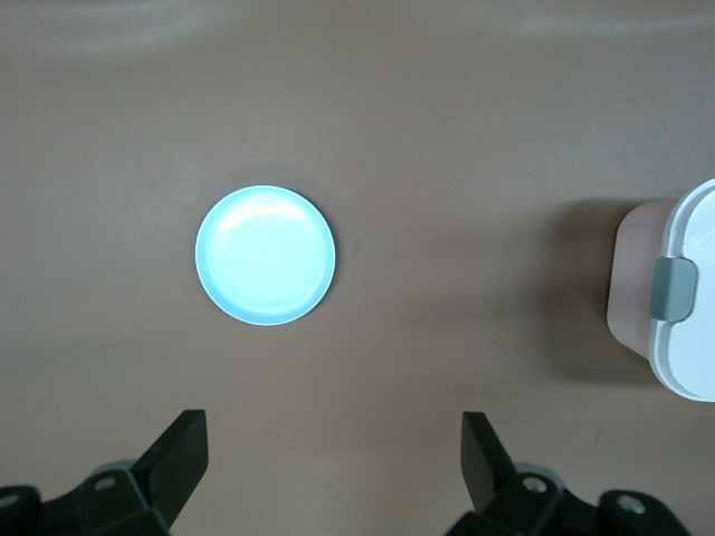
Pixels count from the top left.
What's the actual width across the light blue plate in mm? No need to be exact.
Roughly 186mm.
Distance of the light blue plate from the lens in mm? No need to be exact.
Roughly 583mm.
